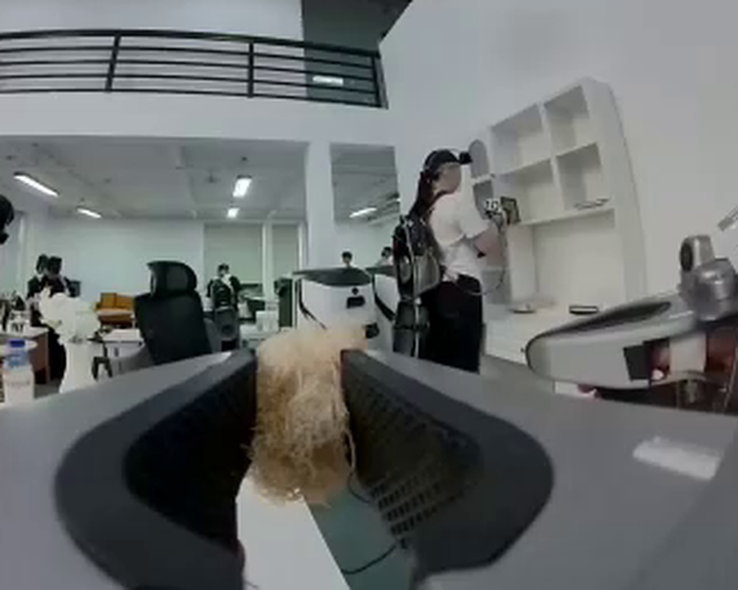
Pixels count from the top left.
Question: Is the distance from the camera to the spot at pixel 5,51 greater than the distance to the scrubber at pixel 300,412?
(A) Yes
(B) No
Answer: A

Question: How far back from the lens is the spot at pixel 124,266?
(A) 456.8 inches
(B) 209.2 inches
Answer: B

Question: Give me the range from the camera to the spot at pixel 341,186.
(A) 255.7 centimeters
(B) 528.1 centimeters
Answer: B

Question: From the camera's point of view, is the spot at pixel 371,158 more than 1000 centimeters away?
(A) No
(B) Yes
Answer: A

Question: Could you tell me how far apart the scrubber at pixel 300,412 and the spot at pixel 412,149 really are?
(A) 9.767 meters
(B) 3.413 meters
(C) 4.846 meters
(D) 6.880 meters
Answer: B

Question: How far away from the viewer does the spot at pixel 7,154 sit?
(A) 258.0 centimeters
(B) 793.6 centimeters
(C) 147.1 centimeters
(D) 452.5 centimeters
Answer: A

